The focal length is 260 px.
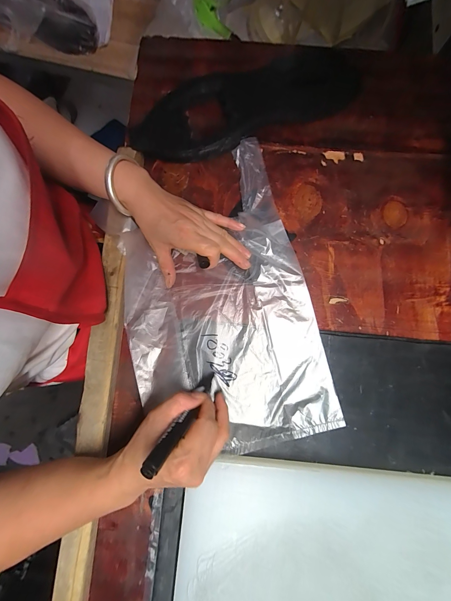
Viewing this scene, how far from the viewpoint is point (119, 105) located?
671mm

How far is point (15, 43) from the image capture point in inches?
24.64

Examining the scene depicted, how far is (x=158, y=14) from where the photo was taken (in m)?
0.624

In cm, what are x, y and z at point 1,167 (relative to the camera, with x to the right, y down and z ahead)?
(-17.5, -10.4, 20.0)

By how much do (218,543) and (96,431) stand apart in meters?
0.182

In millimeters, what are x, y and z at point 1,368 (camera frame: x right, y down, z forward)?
(-163, 50, 185)

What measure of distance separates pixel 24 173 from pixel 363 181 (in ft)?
1.319

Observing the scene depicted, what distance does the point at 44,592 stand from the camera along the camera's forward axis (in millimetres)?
745

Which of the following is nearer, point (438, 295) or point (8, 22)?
point (438, 295)

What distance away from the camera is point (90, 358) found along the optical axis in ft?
1.021

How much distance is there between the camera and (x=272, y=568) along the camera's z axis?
273 mm

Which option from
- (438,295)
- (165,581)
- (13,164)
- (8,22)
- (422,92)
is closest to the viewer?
(13,164)

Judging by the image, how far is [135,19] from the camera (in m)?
0.622

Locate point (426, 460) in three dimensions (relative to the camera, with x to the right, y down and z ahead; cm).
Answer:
(24.2, 19.3, 30.9)

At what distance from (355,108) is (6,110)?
1.431 feet

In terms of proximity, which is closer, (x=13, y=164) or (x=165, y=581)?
(x=13, y=164)

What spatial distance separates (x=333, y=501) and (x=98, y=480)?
252 mm

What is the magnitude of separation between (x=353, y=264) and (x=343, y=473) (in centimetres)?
25.9

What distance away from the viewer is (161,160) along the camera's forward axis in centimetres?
37.4

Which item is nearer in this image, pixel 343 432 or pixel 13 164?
pixel 13 164

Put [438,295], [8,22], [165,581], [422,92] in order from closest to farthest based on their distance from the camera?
[165,581]
[438,295]
[422,92]
[8,22]

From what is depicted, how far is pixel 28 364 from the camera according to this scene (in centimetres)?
28.2

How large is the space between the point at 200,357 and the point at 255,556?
220 mm
